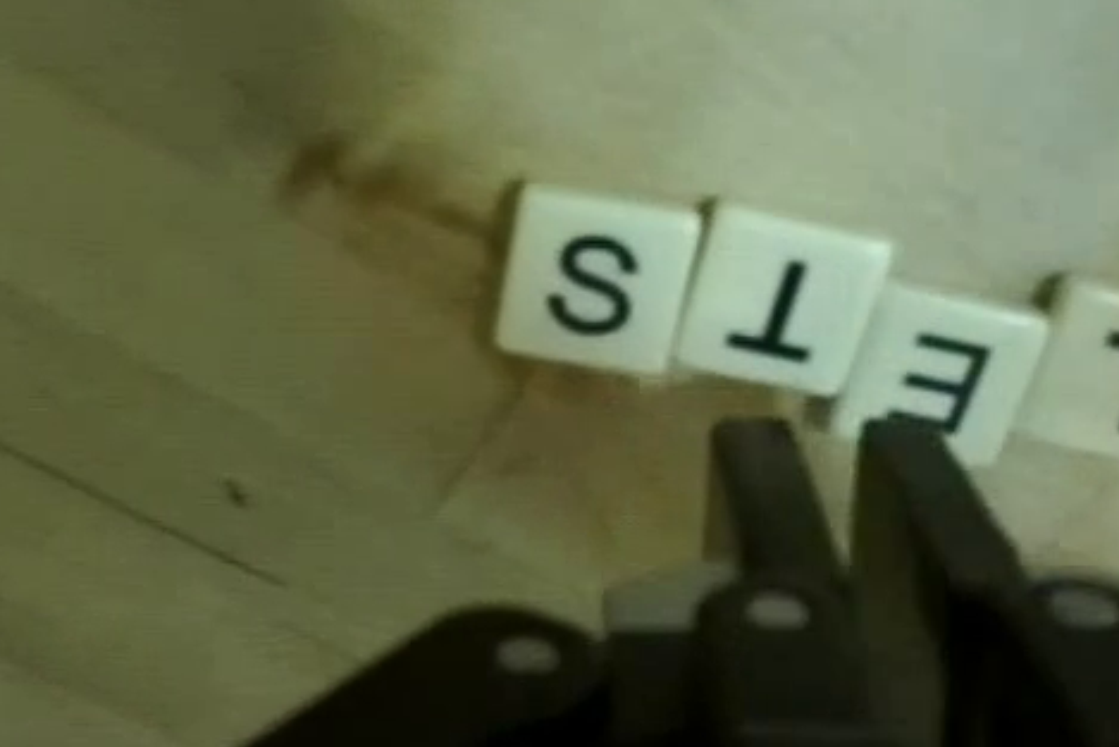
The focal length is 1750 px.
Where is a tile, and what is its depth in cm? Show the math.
Location: (788, 275)
Edge pixels: (696, 283), (868, 322)
Apparent size = √((868 - 696)² + (322 - 283)²) = 176 px
Physical size ≈ 1.9 cm
Depth = focal length · physical size / apparent size = 1750 · 1.9 / 176 = 18.9 cm
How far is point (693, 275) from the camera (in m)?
0.181
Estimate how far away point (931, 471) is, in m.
0.155
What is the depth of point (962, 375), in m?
0.186
